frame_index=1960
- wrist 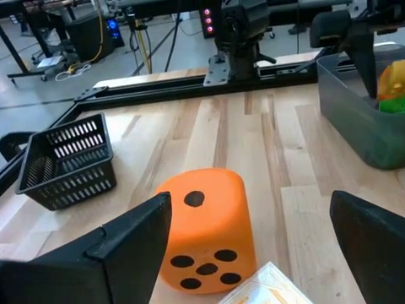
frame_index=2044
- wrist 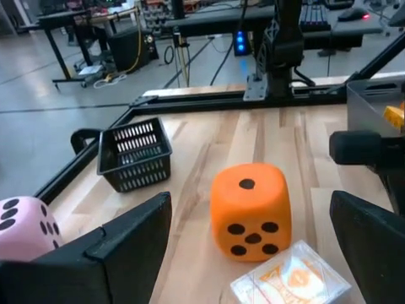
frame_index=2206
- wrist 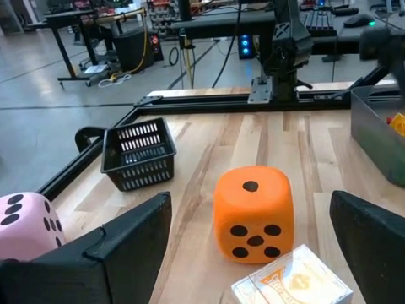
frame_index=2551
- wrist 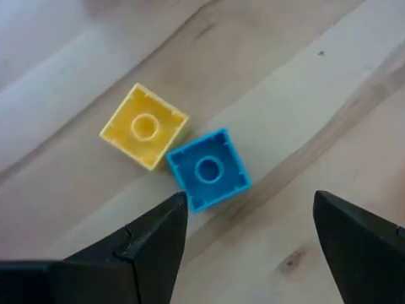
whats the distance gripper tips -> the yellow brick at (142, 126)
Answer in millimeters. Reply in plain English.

I estimate 67 millimetres.

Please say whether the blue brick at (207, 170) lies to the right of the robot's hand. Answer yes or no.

No

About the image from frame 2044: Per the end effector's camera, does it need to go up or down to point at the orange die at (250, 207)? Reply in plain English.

Move the hand down.

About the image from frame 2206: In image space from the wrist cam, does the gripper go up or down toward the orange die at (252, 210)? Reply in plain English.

The gripper should go down.

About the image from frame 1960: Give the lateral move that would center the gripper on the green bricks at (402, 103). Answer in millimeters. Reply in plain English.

About 203 millimetres right.

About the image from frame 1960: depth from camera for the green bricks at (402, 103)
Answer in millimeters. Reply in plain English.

That's 333 millimetres.

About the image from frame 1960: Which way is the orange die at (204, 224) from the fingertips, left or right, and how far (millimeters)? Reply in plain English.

27 millimetres left or so.

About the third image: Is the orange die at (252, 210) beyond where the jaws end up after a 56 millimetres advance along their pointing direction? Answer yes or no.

Yes

